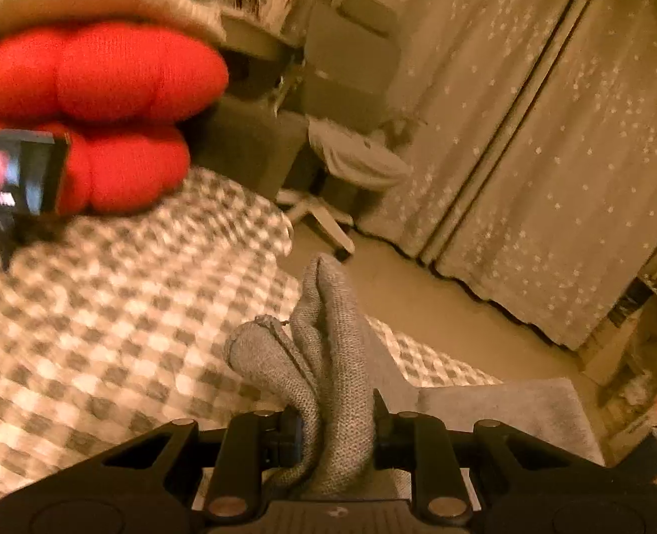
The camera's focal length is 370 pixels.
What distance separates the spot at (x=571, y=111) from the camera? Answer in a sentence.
The spot at (x=571, y=111) sits about 1.51 m away.
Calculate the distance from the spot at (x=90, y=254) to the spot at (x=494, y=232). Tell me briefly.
roughly 1.88 m
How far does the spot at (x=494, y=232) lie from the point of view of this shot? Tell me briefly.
1.84 m, roughly.
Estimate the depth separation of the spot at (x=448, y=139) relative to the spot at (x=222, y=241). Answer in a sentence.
That's about 1.25 m.
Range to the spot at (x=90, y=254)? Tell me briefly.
About 0.34 m.
